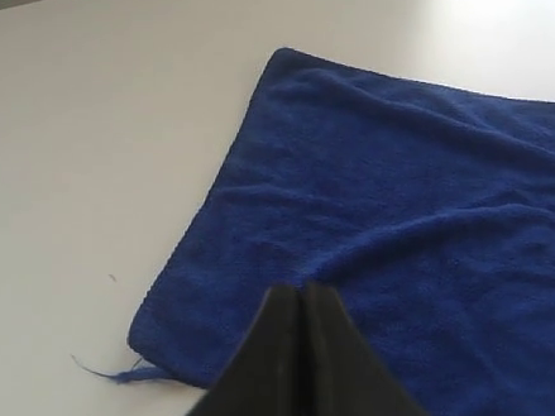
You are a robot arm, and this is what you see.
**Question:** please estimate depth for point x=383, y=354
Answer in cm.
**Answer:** 32.6 cm

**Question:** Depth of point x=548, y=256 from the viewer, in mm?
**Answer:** 363 mm

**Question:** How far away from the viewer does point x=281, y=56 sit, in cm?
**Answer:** 52.6 cm

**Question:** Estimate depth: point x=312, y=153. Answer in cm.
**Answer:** 44.2 cm

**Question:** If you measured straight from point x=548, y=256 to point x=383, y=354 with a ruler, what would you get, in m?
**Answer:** 0.119 m

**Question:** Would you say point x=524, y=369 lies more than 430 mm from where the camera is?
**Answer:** no

